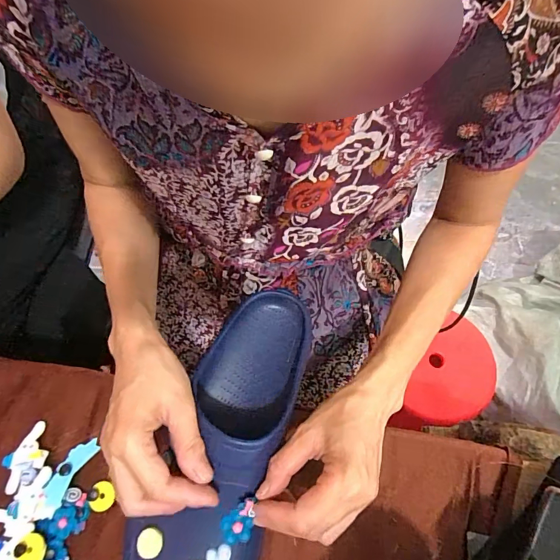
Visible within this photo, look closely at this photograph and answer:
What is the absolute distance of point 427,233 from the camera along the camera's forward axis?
0.401 m

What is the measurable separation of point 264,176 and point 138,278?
15.7 centimetres

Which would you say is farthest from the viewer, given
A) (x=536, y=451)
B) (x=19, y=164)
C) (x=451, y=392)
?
(x=451, y=392)

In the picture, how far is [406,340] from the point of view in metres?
0.338

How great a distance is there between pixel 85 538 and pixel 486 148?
1.564 ft

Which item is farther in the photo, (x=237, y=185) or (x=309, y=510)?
(x=237, y=185)

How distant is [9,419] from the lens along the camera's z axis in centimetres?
39.8

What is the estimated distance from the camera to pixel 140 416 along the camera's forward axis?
272mm

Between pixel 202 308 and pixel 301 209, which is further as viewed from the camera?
pixel 202 308

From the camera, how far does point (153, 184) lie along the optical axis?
0.337 m

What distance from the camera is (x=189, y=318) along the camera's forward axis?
53.2 cm

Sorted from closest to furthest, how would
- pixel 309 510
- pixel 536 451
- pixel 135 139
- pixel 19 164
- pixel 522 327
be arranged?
pixel 309 510 < pixel 135 139 < pixel 536 451 < pixel 19 164 < pixel 522 327

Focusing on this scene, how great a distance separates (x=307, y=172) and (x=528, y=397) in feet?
2.845

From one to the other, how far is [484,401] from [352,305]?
0.504 m

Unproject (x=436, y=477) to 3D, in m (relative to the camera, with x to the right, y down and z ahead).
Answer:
(0.151, 0.191, 0.370)

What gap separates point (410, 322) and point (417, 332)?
0.012m

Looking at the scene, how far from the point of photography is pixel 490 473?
0.366 meters

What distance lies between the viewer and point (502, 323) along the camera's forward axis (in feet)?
3.222

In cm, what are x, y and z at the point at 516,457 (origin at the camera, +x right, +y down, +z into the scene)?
(23.0, 17.2, 37.1)

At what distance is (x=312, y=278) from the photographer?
44.5cm

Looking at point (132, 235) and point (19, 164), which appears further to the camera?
point (19, 164)

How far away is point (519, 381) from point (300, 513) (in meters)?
0.841

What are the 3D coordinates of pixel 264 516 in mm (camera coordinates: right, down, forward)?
(-11, 176, 288)
